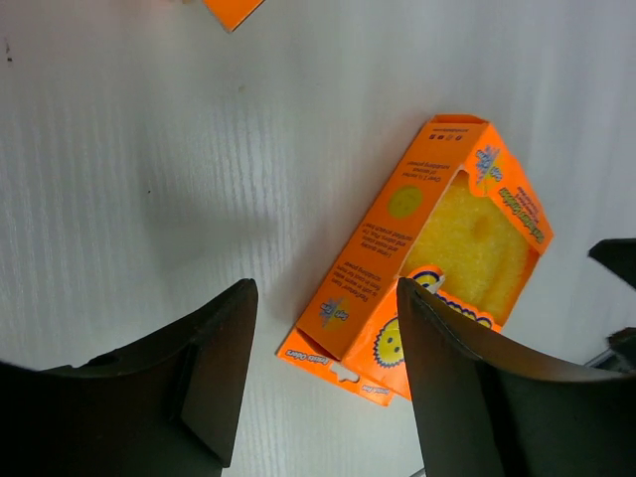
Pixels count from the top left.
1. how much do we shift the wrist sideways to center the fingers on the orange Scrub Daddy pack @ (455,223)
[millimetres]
62 to the right
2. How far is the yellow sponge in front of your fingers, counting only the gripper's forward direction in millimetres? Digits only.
44
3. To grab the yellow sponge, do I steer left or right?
right
